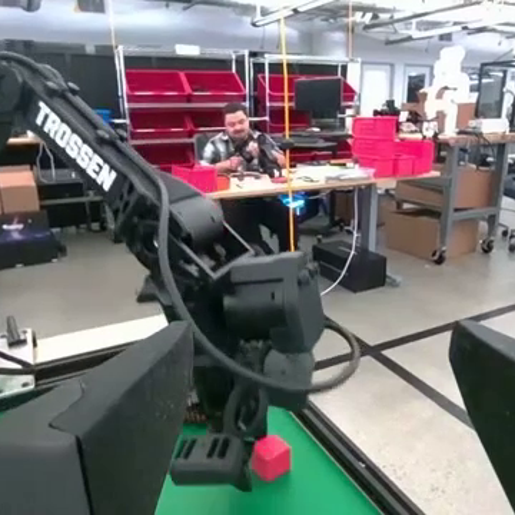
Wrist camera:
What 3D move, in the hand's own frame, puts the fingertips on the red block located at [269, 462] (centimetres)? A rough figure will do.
left 2, down 29, forward 26
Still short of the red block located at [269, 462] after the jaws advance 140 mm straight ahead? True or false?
True.
